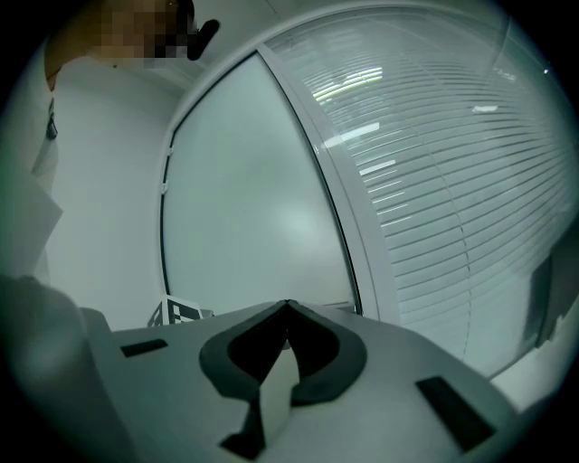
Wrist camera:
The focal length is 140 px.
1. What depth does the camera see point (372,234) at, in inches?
7.3 inches.
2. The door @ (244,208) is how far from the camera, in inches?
13.6 inches.
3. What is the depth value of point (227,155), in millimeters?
398 millimeters.
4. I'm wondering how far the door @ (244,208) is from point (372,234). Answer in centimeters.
29.6 centimeters.
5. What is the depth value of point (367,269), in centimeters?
18.2 centimeters.
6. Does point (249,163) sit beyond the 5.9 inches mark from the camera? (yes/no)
Yes.
